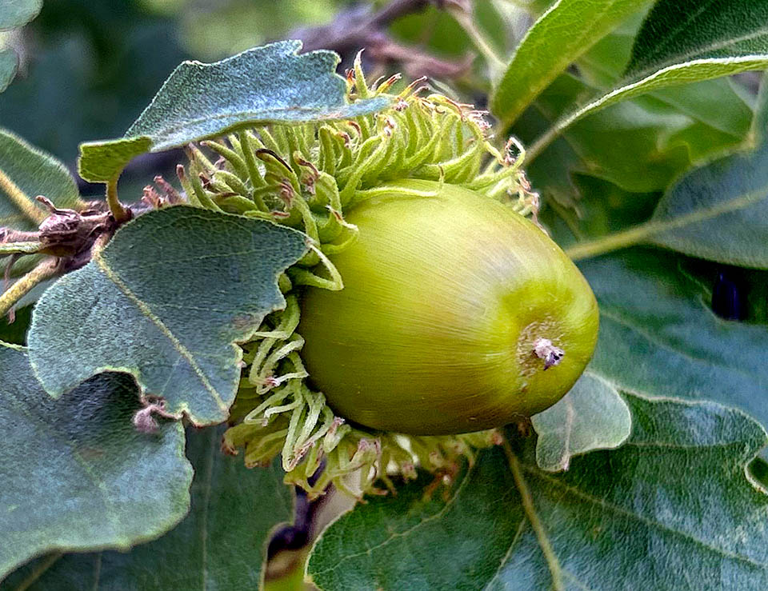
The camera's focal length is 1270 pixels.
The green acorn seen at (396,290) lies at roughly 12.2 centimetres from the camera.
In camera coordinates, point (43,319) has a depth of 11.9 centimetres.
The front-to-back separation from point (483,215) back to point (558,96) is 4.6 centimetres.
